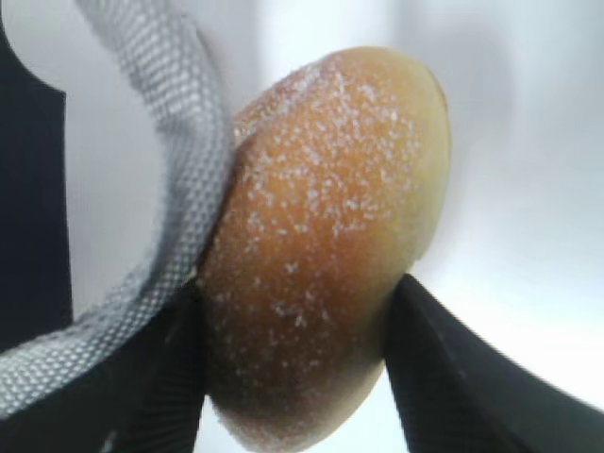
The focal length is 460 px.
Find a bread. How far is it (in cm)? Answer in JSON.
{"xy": [334, 203], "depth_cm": 9.4}
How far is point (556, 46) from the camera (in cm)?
17.0
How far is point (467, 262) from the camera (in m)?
0.191
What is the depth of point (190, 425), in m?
0.095
